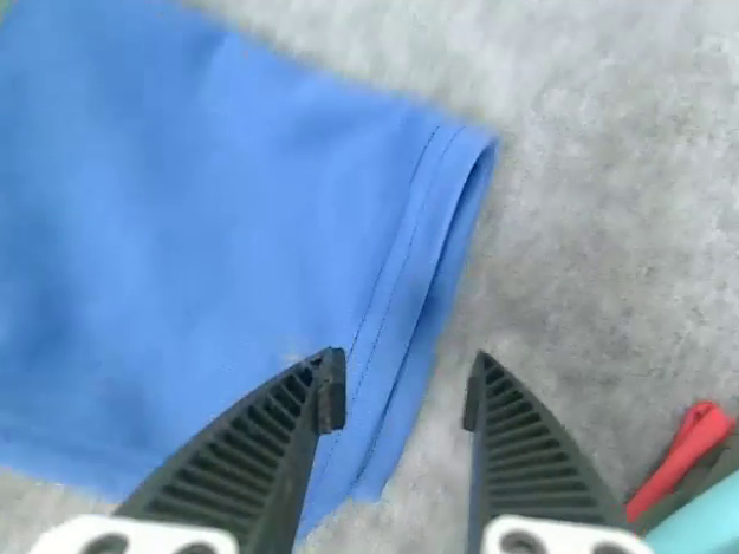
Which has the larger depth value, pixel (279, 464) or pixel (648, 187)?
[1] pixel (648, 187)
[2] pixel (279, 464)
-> 1
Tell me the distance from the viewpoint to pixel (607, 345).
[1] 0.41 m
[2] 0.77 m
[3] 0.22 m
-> 3
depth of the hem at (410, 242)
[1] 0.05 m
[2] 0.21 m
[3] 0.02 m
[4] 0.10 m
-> 2
